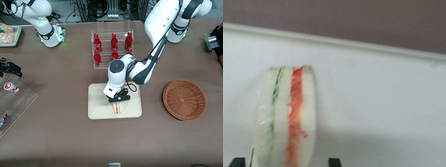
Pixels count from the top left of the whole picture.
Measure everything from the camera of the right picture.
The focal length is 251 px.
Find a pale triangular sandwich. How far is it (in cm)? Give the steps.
Position in the image: (282, 147)
Edges: (252, 143), (313, 149)
Apparent span = √((313 − 252)² + (149 − 143)²) = 61 px
Physical span ≈ 5.3 cm
Depth = focal length × physical span / apparent span = 251 × 5.3 / 61 = 21.8 cm
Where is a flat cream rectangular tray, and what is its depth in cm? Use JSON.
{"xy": [401, 124], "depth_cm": 26.8}
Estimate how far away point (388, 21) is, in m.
0.270
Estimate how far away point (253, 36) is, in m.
0.260
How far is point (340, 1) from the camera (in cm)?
26.7
